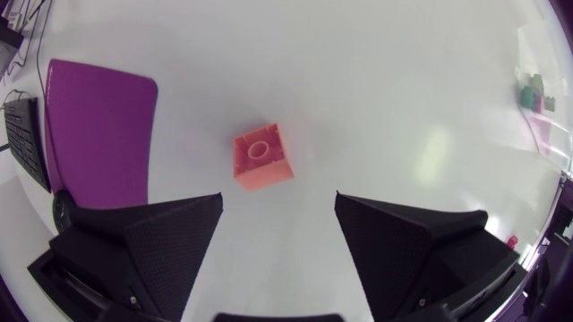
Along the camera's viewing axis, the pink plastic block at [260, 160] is 118 millimeters out.
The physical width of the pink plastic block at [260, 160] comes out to 32 millimeters.
